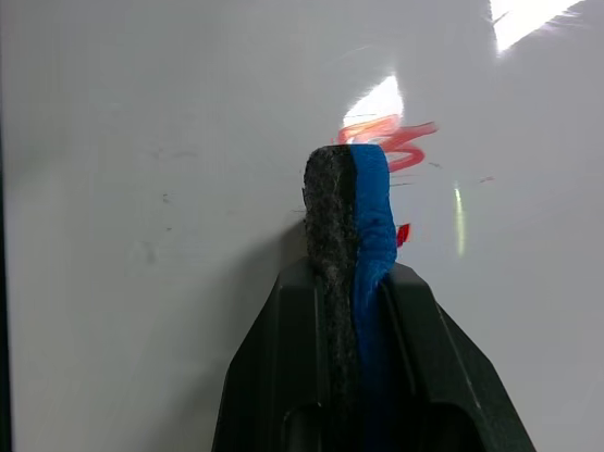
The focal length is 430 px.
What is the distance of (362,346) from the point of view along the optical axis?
0.070m

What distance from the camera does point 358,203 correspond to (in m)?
0.088

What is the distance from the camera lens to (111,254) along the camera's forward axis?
0.108 m

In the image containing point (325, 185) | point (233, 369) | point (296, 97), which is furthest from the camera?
point (296, 97)

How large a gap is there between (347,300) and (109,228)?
6.8cm

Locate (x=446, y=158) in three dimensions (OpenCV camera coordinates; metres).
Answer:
(0.044, -0.021, 0.132)

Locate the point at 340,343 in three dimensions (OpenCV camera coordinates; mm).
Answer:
(6, 19, 71)

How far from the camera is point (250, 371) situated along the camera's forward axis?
0.066m

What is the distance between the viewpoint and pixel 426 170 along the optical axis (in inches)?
5.12

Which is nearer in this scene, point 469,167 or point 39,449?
point 39,449

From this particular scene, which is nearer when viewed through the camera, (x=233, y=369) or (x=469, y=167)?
(x=233, y=369)

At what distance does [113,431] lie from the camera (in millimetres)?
98

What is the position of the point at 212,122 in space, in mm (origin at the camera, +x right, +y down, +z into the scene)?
(-25, -29, 121)

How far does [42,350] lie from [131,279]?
26 mm

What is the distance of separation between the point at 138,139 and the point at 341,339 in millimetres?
81

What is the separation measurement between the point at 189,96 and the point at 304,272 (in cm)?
6.6

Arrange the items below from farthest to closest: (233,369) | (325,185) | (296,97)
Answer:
1. (296,97)
2. (325,185)
3. (233,369)

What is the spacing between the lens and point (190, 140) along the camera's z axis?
119 millimetres

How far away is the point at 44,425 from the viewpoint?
0.321 feet

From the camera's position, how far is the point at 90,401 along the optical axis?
0.100 metres

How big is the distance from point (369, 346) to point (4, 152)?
10.6 cm

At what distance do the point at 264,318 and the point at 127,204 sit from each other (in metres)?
0.059
